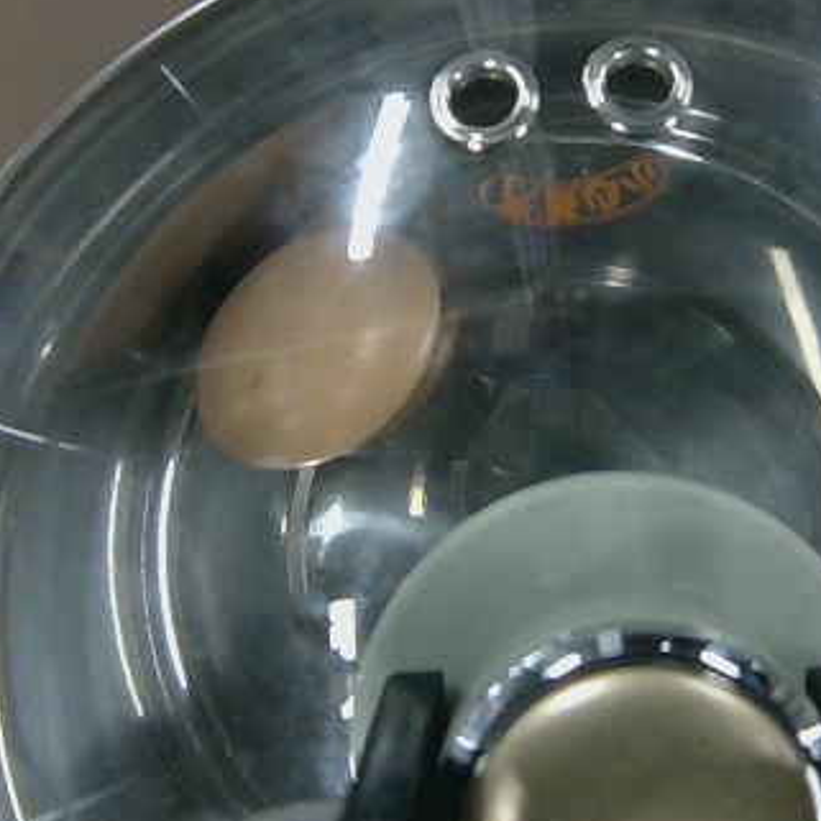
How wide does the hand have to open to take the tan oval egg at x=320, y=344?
4.4 centimeters
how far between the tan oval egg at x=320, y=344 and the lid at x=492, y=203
4.4 centimeters
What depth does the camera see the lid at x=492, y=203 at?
22.3 centimeters
